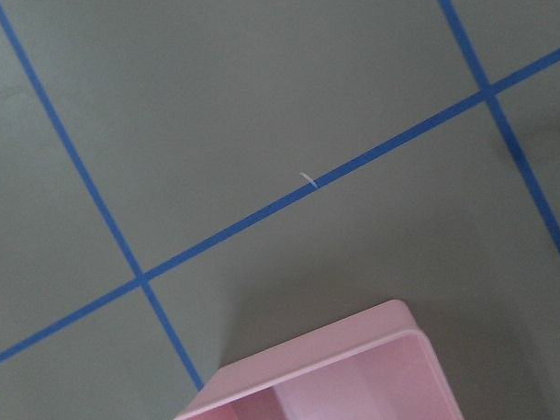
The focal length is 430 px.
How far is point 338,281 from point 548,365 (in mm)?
221

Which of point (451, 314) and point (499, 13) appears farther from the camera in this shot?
point (451, 314)

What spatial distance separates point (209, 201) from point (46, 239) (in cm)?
20.3

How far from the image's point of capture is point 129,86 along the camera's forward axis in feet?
1.484

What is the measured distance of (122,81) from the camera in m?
0.453

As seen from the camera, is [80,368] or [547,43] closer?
[547,43]

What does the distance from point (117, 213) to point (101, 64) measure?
6.28 inches

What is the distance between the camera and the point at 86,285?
0.494 m

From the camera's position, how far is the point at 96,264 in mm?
488

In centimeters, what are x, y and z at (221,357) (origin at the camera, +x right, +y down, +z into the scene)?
(-6.5, 16.5, 47.7)

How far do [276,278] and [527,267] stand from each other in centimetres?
24.7

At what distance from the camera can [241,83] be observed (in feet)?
1.416

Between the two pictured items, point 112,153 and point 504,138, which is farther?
point 112,153

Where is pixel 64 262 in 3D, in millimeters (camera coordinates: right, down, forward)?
(-248, 60, 495)

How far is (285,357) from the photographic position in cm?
41.7

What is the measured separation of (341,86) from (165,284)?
28.3cm

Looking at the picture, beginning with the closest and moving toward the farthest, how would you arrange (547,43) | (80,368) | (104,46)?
(547,43) < (104,46) < (80,368)

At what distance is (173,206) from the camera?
1.518ft

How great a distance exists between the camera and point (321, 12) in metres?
0.410

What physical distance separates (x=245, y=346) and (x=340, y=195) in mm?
196

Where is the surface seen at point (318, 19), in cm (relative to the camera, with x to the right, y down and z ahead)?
(3.7, -18.3, 41.1)

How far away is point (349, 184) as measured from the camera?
42.8 cm

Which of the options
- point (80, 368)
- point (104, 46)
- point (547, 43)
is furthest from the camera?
point (80, 368)
